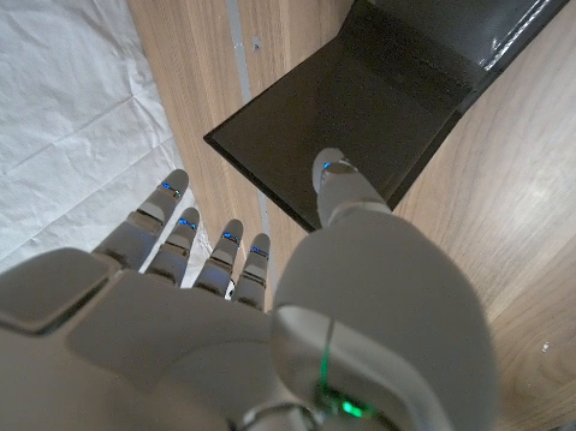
**Question:** Which is further off, point (176, 95) or point (470, 138)?
**Answer:** point (176, 95)

**Question:** Looking at this photo, is point (499, 203) or point (218, 101) farther from where the picture was taken?
**Answer:** point (218, 101)

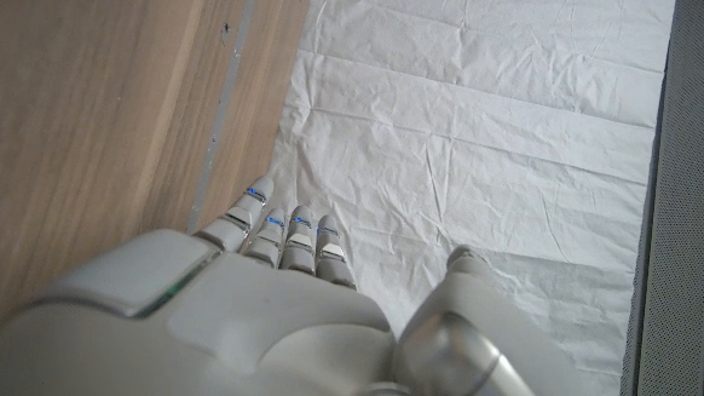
**Question:** Which is further off, point (639, 218) or point (138, 46)?
**Answer:** point (639, 218)

**Question:** Looking at this photo, is point (642, 292) or point (107, 119) farther from where the picture was taken?
**Answer:** point (642, 292)

